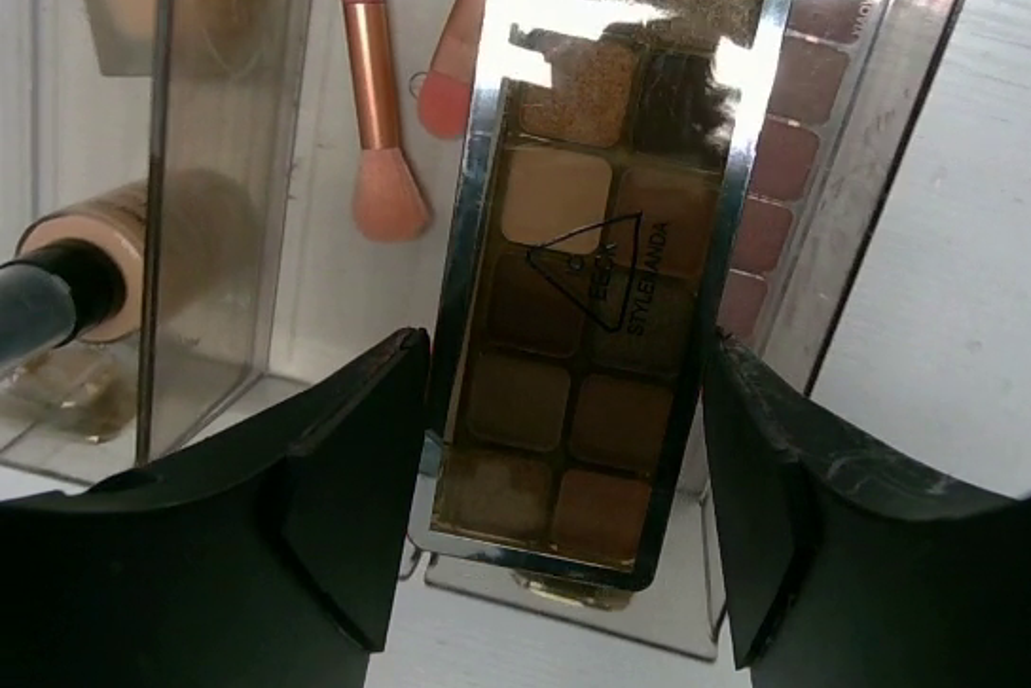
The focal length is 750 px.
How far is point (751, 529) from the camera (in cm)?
10.0
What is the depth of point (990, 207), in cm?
21.1
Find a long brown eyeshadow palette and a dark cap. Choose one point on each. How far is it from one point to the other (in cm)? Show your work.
Long brown eyeshadow palette: at (597, 217), depth ≈ 14.1 cm
Dark cap: at (86, 268), depth ≈ 17.8 cm
Difference in the image plane ≈ 12.4 cm
Depth difference = 17.8 − 14.1 = 3.7 cm
Total distance = √(difference in the image plane² + depth difference²) = √(12.4² + 3.7²) = 12.9 cm
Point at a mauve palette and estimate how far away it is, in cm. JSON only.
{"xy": [793, 160], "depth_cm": 21.0}
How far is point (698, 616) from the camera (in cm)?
20.3
